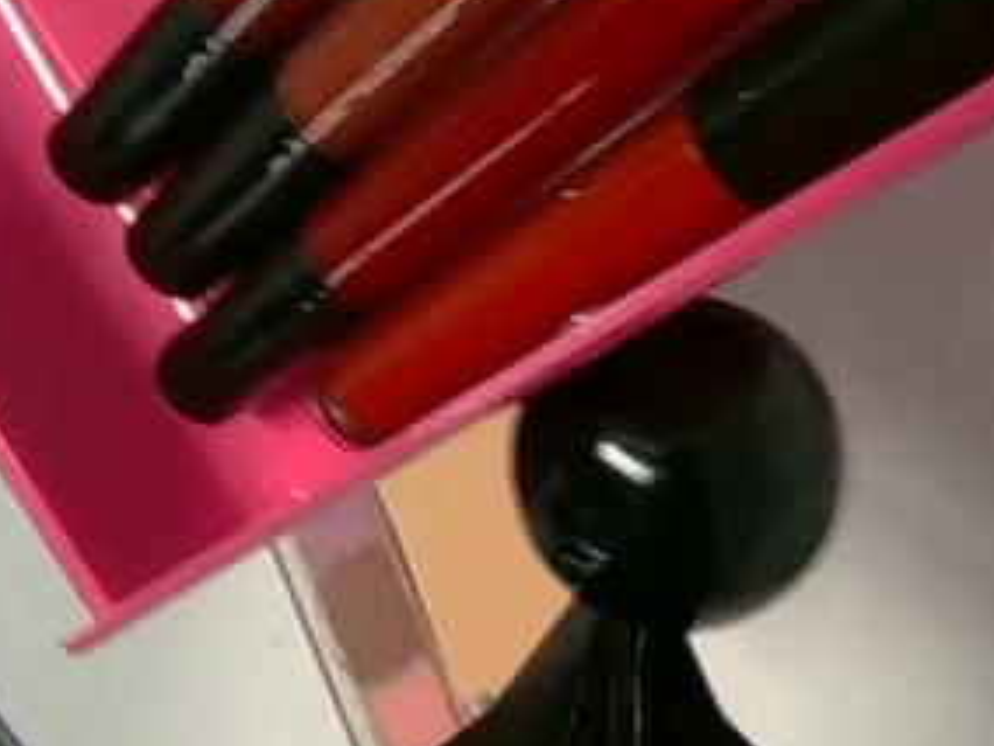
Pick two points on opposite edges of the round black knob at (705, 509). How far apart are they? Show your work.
True size ≈ 2.6 cm
Edge pixels: (615, 352), (758, 601)
Apparent size = √((758 - 615)² + (601 - 352)²) = 287 px
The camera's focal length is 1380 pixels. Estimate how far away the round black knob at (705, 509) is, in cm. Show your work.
Distance from the camera = focal length × true size / apparent size = 1380 × 2.6 / 287 = 12.5 cm
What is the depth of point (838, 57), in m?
0.112
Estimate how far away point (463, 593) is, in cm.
30.8
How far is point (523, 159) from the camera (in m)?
0.132
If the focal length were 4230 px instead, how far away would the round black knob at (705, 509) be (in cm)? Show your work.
Distance from the camera = focal length × true size / apparent size = 4230 × 2.6 / 287 = 38.3 cm
